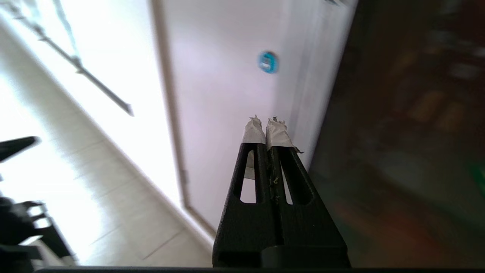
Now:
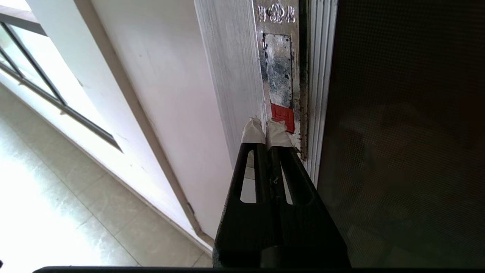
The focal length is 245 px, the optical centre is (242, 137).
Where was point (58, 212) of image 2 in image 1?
[48, 165]
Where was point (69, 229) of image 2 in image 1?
[56, 183]
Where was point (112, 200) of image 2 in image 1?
[105, 164]
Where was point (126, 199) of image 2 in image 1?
[119, 167]
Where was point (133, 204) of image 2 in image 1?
[124, 173]
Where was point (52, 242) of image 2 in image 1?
[36, 192]
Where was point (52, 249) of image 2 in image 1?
[35, 197]
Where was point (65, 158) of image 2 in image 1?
[67, 118]
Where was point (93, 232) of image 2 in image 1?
[80, 190]
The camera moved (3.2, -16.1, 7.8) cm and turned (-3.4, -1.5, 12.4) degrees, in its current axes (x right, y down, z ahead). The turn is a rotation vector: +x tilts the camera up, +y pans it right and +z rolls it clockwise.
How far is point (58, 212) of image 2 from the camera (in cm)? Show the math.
Match in image 1: (48, 165)
Lens distortion: small
With the camera's turn undone = (48, 165) rotated by (3.4, 1.5, -12.4) degrees = (69, 189)
Shift in y = 189 - 212 = -23 px
Pixels from centre = 189 - 137 = 52 px
Depth = (focal length · move down - pixels from centre · move ahead) / shift = (245 · (-16.1) - 52 · 7.8) / (-23) = (-3944.5 - 405.6) / (-23) = -4350.1 / (-23) = 189.1 cm
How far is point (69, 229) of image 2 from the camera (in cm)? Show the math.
Match in image 1: (56, 183)
Lens distortion: small
With the camera's turn undone = (56, 183) rotated by (3.4, 1.5, -12.4) degrees = (80, 204)
Shift in y = 204 - 229 = -25 px
Pixels from centre = 204 - 137 = 67 px
Depth = (focal length · move down - pixels from centre · move ahead) / shift = (245 · (-16.1) - 67 · 7.8) / (-25) = (-3944.5 - 522.6) / (-25) = -4467.1 / (-25) = 178.7 cm
